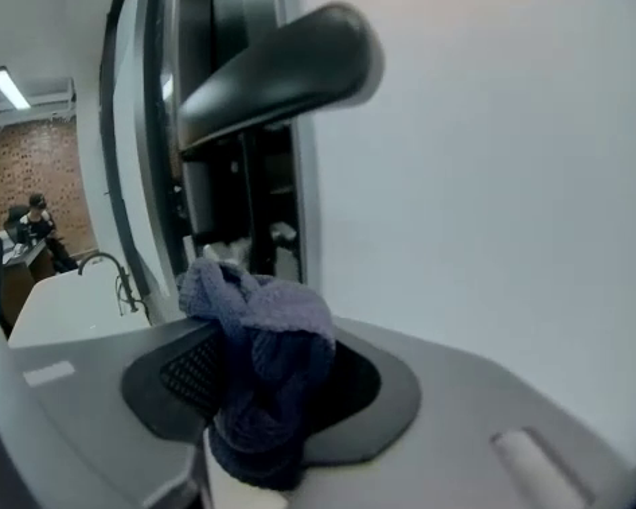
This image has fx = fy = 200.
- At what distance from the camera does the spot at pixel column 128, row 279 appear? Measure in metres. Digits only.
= 0.721
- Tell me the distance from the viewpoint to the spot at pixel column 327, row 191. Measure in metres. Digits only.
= 0.122
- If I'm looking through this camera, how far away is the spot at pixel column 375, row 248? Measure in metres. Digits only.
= 0.121
